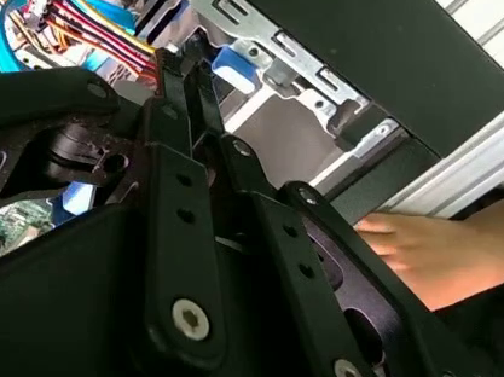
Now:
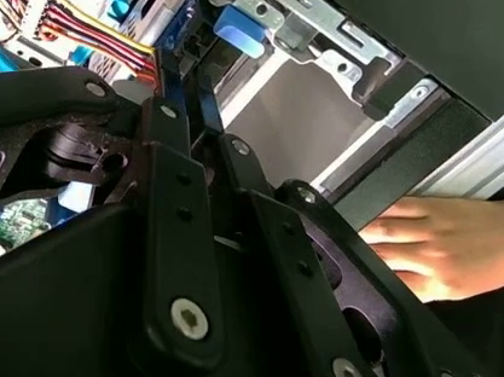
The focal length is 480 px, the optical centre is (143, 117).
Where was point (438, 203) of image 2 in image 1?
[404, 220]
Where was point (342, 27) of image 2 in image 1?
[320, 72]
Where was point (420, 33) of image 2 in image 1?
[384, 82]
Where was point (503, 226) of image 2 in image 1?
[462, 244]
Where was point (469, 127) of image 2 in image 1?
[423, 161]
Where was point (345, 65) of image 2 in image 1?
[321, 103]
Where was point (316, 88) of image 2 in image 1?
[296, 120]
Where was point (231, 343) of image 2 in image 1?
on the gripper
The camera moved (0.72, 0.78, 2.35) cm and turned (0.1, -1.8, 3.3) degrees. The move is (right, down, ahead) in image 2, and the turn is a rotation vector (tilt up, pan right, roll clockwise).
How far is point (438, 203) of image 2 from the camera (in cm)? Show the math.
Same point in image 1: (404, 220)
Lens distortion: small
Corrected for the turn = (404, 220) rotated by (-0.1, 1.8, -3.3) degrees = (430, 207)
Parallax in x = 430 - 438 = -8 px, too small to triangulate
Depth ~ 39.3 cm
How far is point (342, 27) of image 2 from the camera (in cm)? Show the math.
Same point in image 1: (320, 72)
Lens distortion: small
Corrected for the turn = (320, 72) rotated by (-0.1, 1.8, -3.3) degrees = (334, 62)
Parallax in y = 62 - 27 = 35 px
Pixels from centre = 62 - 117 = -55 px
Depth = (focal length * move down - pixels from centre * move ahead) / parallax = (480 * 0.78 - (-55) * 2.35) / 35 = (374.4 - (-129.25)) / 35 = 503.65 / 35 = 14.4 cm
